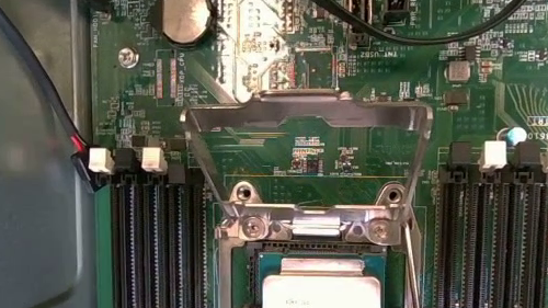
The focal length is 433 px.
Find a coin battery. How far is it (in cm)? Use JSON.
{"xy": [184, 15], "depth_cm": 16.0}
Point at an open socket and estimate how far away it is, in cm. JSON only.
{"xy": [313, 242], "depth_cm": 16.0}
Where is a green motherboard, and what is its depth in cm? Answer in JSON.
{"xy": [265, 39], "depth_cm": 16.2}
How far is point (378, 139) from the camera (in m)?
0.16
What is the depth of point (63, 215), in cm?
16.1
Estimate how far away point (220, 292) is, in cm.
16.9
